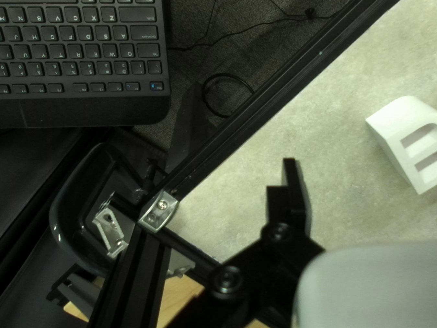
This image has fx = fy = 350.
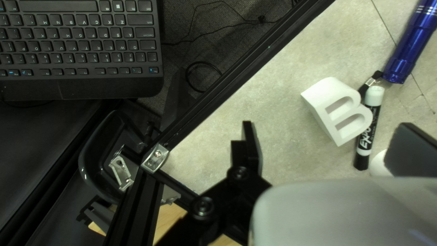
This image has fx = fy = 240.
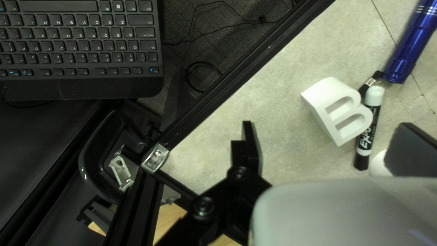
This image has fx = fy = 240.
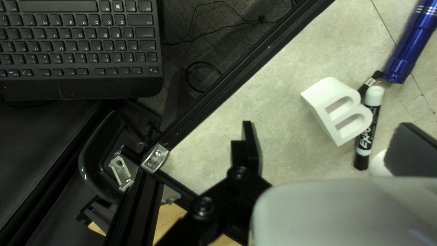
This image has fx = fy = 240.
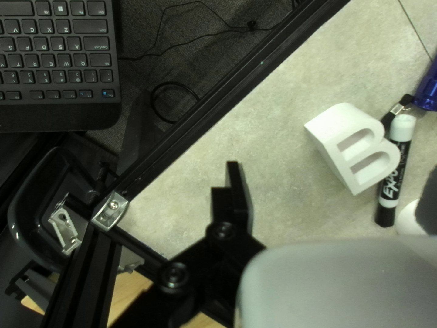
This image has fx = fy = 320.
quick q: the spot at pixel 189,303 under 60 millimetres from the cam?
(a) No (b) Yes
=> a
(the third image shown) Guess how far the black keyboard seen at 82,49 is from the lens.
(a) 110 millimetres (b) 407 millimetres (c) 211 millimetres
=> b
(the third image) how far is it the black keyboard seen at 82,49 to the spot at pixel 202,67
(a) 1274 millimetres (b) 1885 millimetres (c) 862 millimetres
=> c
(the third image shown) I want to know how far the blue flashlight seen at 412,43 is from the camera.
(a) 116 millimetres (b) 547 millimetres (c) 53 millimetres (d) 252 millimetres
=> d
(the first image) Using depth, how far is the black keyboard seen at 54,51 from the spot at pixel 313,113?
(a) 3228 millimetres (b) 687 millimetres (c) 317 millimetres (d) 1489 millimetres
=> c
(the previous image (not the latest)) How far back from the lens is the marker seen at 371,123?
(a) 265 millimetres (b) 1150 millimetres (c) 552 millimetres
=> a
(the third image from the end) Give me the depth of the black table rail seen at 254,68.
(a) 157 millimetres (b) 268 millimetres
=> b
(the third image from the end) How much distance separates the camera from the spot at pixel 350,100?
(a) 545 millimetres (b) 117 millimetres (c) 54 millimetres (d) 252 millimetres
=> d
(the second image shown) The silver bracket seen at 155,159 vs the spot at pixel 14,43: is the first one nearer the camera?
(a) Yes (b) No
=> a
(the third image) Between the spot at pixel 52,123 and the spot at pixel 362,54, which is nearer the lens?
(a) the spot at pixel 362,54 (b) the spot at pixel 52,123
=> a
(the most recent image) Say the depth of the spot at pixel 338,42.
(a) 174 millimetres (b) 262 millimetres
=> b
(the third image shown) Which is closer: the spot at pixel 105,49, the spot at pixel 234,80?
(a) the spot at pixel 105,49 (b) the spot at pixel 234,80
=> b
